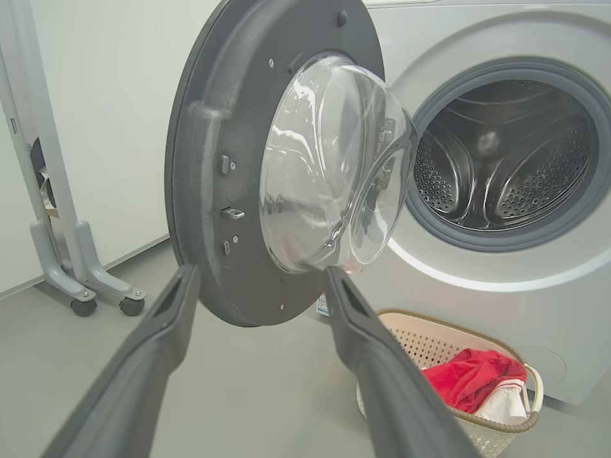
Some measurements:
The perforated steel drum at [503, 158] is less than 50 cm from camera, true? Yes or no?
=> no
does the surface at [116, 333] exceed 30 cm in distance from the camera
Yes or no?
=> yes
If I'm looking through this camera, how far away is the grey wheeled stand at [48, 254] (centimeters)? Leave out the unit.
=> 83.5
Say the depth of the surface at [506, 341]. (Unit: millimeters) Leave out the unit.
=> 645
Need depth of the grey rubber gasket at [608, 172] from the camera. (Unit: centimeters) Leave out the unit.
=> 49.6
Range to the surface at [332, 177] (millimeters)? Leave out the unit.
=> 345
